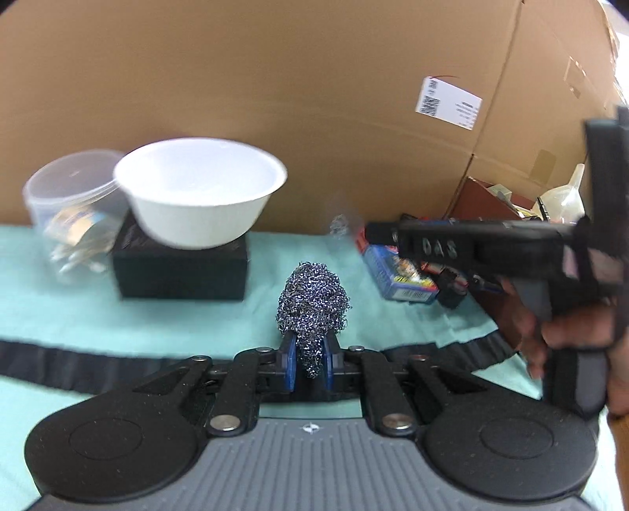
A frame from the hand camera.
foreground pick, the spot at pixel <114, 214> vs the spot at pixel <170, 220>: spot at pixel <170, 220>
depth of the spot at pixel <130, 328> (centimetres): 17
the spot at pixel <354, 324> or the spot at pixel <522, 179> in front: spot at pixel <354, 324>
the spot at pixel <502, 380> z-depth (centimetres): 20
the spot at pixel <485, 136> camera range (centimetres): 27
